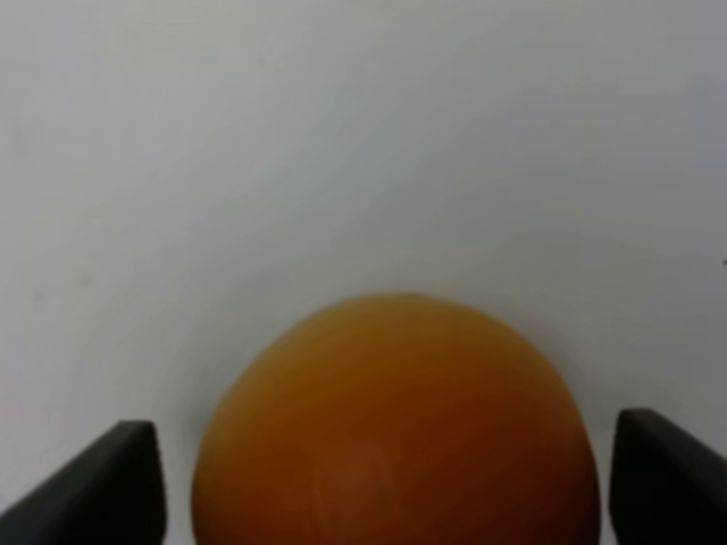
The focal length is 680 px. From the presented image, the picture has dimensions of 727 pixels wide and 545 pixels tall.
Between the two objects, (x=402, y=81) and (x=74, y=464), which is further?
(x=402, y=81)

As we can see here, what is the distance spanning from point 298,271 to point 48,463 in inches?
2.64

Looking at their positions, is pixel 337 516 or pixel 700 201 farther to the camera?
pixel 700 201

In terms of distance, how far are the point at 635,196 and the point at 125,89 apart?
95 millimetres

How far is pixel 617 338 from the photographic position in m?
0.137

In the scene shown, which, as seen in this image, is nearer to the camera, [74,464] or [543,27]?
[74,464]

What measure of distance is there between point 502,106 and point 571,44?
0.015m

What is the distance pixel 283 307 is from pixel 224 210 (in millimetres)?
22

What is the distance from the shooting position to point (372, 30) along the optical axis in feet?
0.395

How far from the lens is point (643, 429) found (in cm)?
10.6

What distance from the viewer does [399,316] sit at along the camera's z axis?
0.107m

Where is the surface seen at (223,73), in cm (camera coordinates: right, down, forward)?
(-2.5, -3.6, 12.2)

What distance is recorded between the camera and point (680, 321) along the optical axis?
13.6 cm

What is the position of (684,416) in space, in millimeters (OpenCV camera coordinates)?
(66, 29, 142)

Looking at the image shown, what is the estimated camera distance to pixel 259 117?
12.5 centimetres

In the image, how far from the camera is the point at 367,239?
13.1cm

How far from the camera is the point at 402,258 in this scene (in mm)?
132
